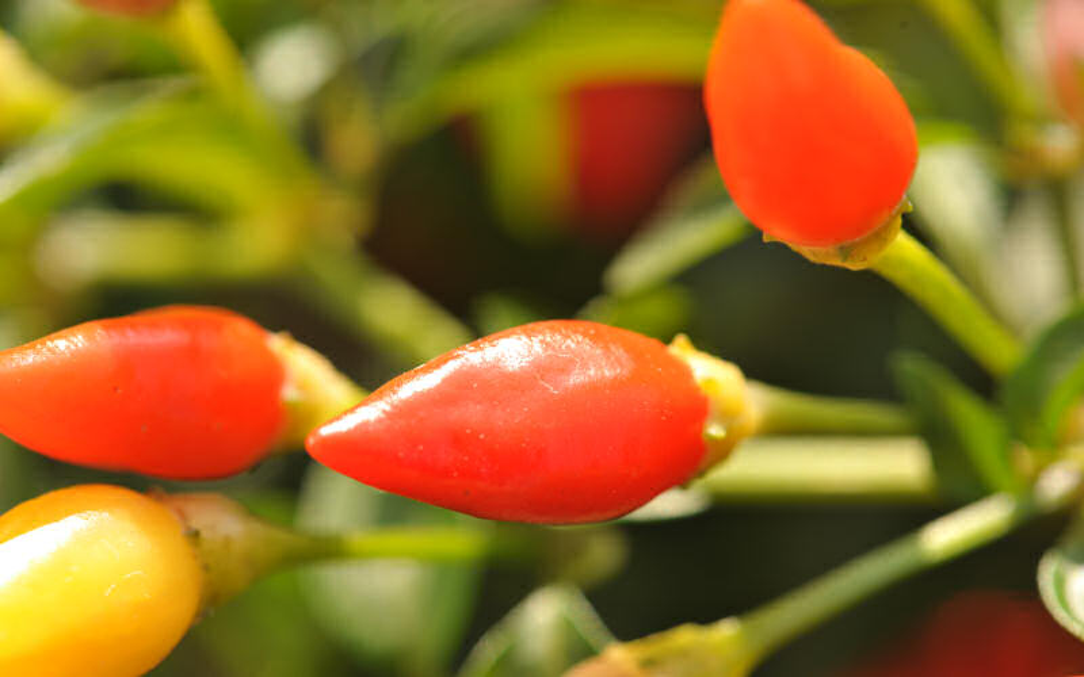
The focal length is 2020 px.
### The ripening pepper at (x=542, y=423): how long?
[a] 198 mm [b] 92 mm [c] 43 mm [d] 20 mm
d

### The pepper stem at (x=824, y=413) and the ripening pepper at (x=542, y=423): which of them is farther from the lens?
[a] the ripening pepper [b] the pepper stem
b

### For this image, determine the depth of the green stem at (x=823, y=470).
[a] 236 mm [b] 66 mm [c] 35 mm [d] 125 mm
d

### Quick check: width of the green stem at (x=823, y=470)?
4 mm

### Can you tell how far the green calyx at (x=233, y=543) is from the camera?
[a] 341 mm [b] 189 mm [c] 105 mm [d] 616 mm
c

